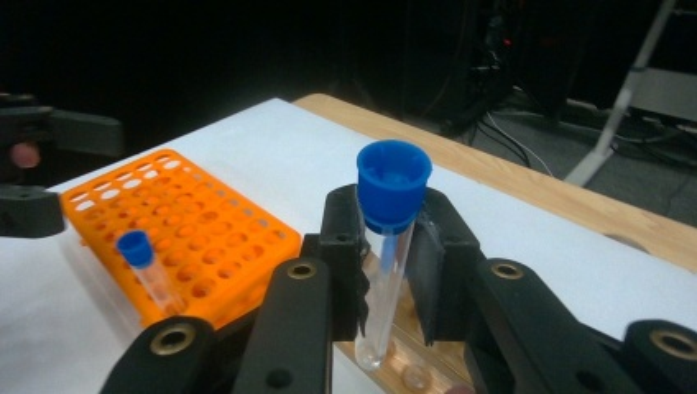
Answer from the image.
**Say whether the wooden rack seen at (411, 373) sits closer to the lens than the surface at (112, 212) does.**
yes

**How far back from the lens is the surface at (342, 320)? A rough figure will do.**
3 in

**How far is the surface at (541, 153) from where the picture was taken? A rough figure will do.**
64 in

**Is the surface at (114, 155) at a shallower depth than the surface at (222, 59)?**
yes

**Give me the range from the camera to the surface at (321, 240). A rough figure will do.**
3 in

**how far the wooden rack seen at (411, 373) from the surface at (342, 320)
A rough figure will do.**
7 in

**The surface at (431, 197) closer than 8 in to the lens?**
yes

